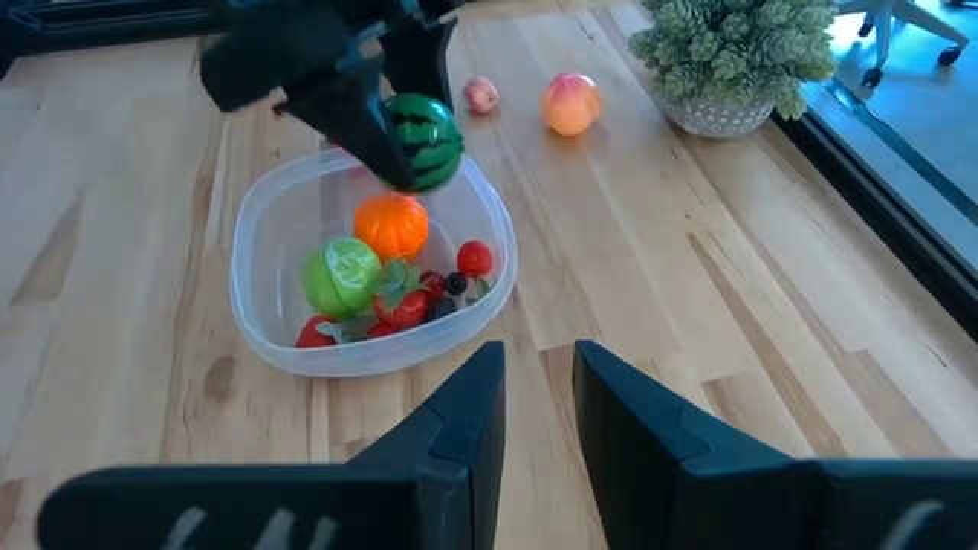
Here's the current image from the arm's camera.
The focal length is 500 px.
Seen from the camera, the offset of the small red tomato located at (476,258) from the light green fruit located at (340,278) is 7.8 centimetres to the right, 1.3 centimetres up and 3.9 centimetres forward.
The peach-coloured fruit located at (570,104) is placed, relative to the light green fruit located at (340,278), to the right in this shot.
Sliding the small red tomato located at (476,258) over to the peach-coloured fruit located at (570,104) would move it in the image in this vertical direction: up.
Since the peach-coloured fruit located at (570,104) won't move, the orange fruit located at (391,225) must go to the right in the image to meet it.
In image terms, the vertical direction the orange fruit located at (391,225) must move to reach the peach-coloured fruit located at (570,104) is up.
